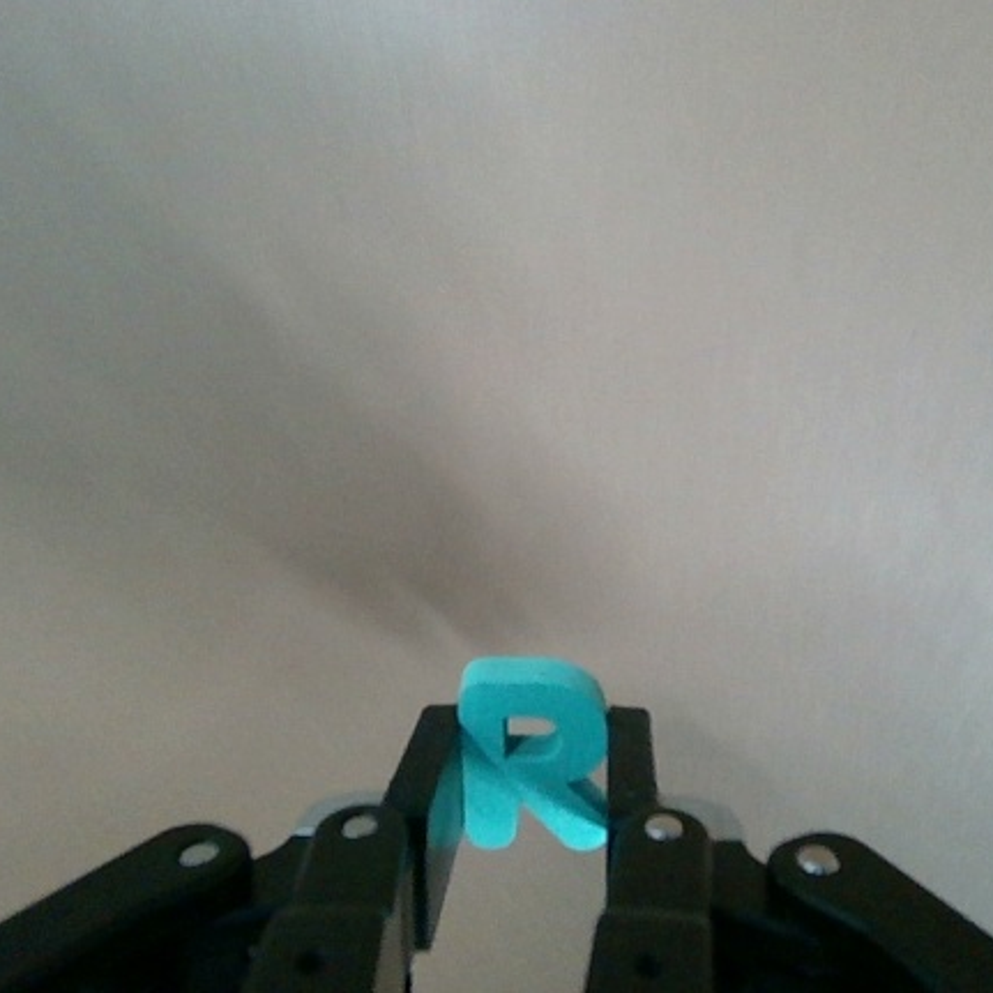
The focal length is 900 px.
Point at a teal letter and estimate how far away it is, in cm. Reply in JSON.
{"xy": [540, 772], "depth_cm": 14.6}
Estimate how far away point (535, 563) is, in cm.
21.6
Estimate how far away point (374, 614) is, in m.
0.219
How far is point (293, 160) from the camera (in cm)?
20.2
